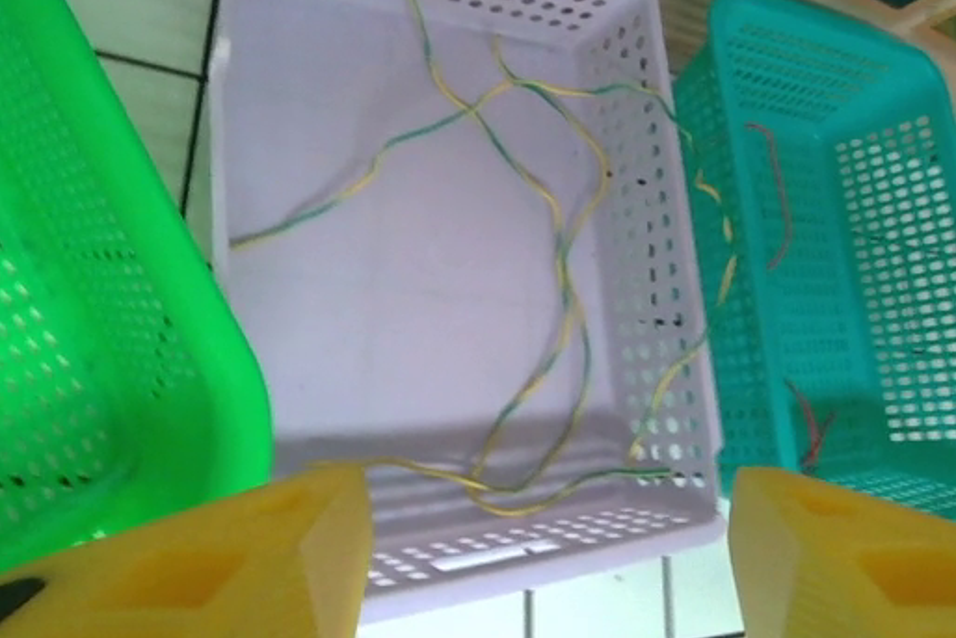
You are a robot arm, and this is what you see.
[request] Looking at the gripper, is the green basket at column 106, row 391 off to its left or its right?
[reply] left
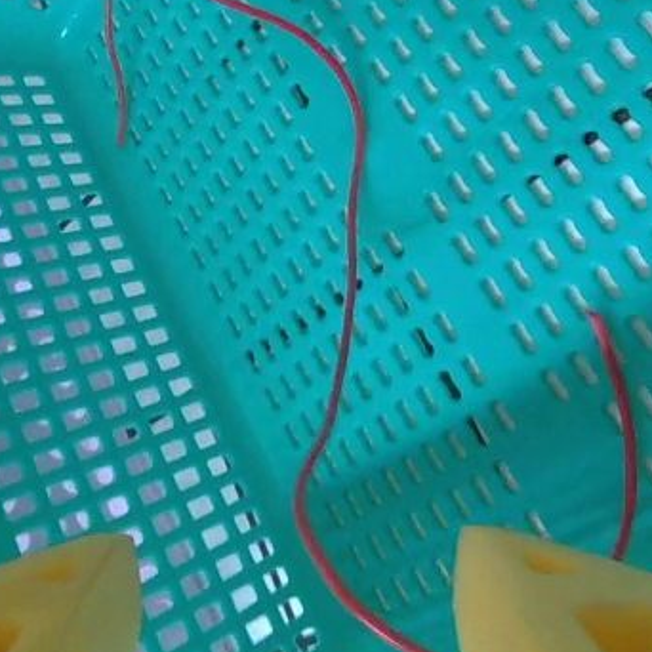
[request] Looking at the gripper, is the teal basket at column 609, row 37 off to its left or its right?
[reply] right
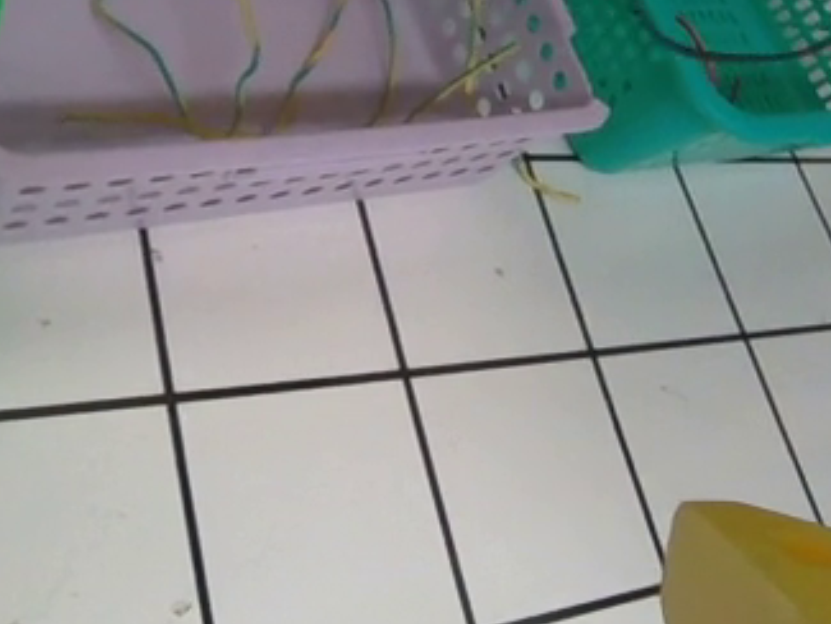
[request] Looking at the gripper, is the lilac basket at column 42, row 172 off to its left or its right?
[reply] left
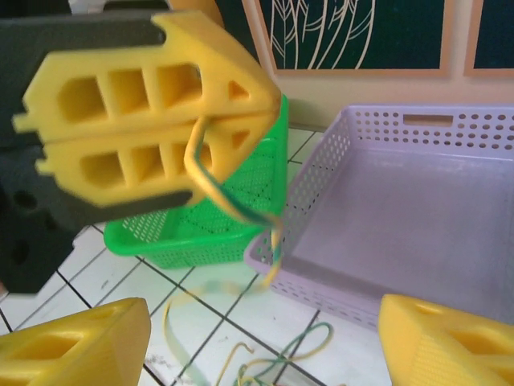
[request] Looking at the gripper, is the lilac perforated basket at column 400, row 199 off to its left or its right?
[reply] right
